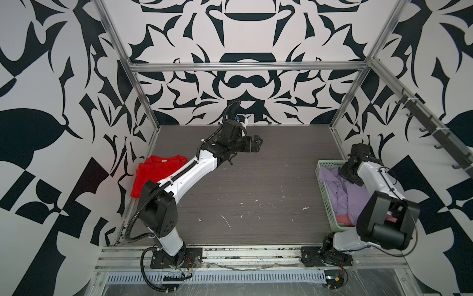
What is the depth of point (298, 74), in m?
1.009
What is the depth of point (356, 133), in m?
1.060
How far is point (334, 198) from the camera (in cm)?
83.4
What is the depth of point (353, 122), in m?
1.079
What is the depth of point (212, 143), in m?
0.610
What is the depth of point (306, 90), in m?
1.091
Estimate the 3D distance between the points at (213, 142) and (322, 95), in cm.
82.6
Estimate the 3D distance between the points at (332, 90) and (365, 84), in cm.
15.8
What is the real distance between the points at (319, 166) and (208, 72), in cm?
75.9
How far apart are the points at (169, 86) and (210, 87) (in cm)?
23.4
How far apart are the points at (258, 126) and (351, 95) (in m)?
0.575
